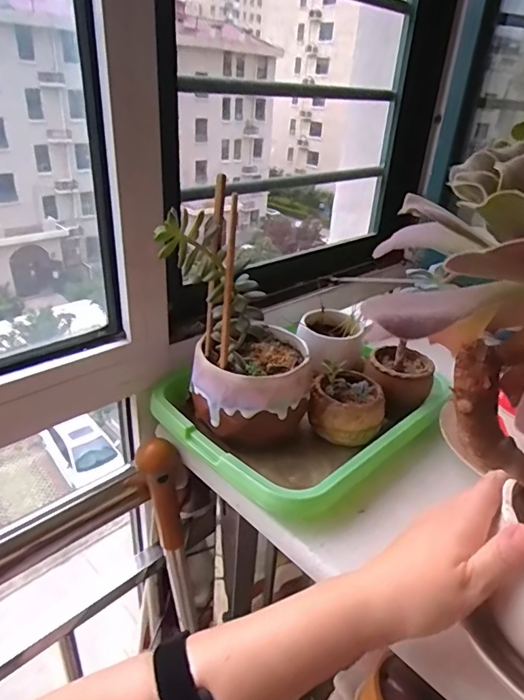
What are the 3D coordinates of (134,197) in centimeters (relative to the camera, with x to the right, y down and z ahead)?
(-12.4, -14.8, 45.8)

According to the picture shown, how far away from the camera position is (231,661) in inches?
11.06

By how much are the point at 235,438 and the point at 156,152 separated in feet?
0.963

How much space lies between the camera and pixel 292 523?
1.407 ft

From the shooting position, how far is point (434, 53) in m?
0.767

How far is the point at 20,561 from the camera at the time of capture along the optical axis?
1.535ft

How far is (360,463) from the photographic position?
467mm

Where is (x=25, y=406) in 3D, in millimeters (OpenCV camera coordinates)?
(-233, 56, 465)

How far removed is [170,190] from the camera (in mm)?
505

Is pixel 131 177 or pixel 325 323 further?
pixel 325 323

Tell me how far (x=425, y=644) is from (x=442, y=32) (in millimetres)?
848

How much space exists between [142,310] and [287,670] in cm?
36.4

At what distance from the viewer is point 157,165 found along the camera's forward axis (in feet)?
1.514

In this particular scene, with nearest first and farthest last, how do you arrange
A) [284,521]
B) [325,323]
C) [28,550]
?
1. [284,521]
2. [28,550]
3. [325,323]

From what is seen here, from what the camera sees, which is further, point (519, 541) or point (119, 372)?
point (119, 372)

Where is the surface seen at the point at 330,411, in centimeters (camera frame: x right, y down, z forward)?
(7.5, 6.7, 51.6)

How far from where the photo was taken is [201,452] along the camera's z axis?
478 millimetres

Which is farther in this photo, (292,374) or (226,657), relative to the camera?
(292,374)

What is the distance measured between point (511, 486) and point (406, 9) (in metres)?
0.750

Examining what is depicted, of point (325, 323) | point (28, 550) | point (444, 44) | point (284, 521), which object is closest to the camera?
point (284, 521)

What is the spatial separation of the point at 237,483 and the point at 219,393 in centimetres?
8.9

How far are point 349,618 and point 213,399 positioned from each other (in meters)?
0.242

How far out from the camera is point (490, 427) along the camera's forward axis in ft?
0.653
